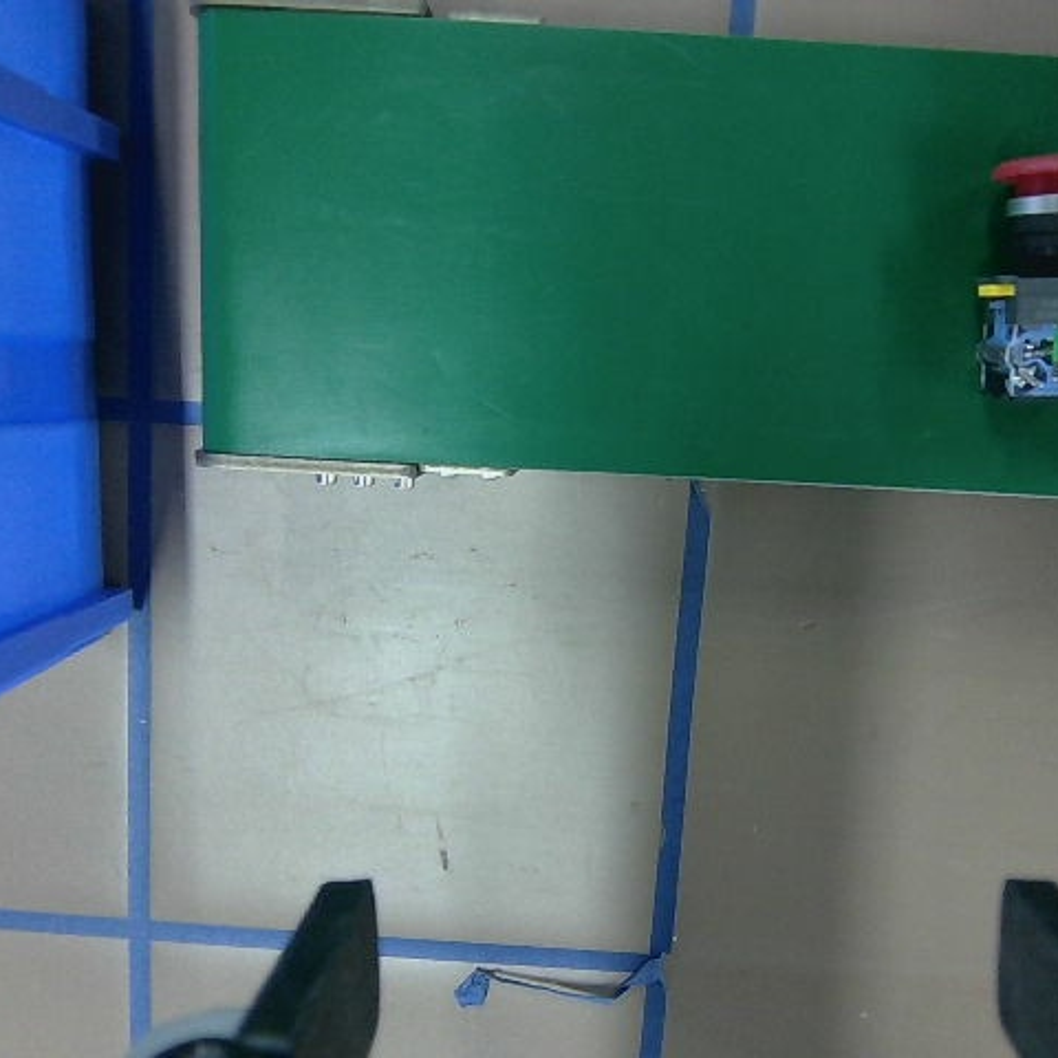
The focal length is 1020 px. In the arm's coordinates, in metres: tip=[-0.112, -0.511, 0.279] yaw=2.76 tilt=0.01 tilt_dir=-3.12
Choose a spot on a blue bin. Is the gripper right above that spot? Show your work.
Blue bin: at (7, 596)
Spot straight below the gripper: (647, 593)
Offset right in the image ~ -0.230 m
Offset up in the image ~ 0.017 m
Image right, in the arm's axes = (cos(yaw), sin(yaw)) = (cos(2.76), sin(2.76)) = (-0.928, 0.372)
Image up, in the arm's axes = (-sin(yaw), cos(yaw)) = (-0.372, -0.928)
Move = offset right * image right + offset up * image up = -0.230 * (-0.928, 0.372) + 0.017 * (-0.372, -0.928) = (0.207, -0.101) m
New position = tip + move = (-0.112, -0.511) + (0.207, -0.101) = (0.095, -0.612) m
Length of the move = sqrt(0.207**2 + (-0.101)**2) = 0.230 m
Lined up (within 0.02 m)? 0.230 >= 0.02, so no
